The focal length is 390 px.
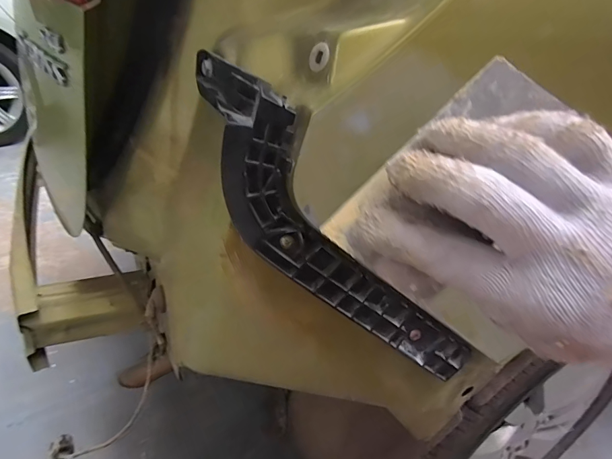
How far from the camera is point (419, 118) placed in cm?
25.0

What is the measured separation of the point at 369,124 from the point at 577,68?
0.911m

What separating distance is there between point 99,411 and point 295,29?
3.342ft

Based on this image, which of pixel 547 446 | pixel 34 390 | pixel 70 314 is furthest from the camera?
pixel 34 390

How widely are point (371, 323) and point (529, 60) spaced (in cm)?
93.9

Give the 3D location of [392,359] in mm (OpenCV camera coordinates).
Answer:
(75, 112, 337)

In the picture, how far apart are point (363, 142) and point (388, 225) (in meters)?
0.068

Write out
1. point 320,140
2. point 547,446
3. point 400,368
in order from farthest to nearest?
point 547,446, point 400,368, point 320,140

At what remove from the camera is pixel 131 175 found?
37.4 cm

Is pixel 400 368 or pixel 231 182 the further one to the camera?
pixel 400 368

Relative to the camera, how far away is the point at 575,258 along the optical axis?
16.6 cm

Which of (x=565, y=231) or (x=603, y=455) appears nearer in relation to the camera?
(x=565, y=231)

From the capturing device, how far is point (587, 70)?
34.27 inches

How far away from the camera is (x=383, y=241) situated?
0.211 m

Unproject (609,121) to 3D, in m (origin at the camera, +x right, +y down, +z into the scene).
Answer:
(0.712, -0.254, 0.912)

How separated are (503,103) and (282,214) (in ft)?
0.493

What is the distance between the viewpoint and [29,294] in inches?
19.95

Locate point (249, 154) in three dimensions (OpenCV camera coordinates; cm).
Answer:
(-3.7, -4.9, 25.3)

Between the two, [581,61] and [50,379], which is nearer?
[581,61]

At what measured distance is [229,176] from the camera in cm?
25.9

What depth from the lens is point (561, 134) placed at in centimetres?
18.1

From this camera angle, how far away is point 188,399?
3.170 feet

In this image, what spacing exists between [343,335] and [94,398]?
0.930m
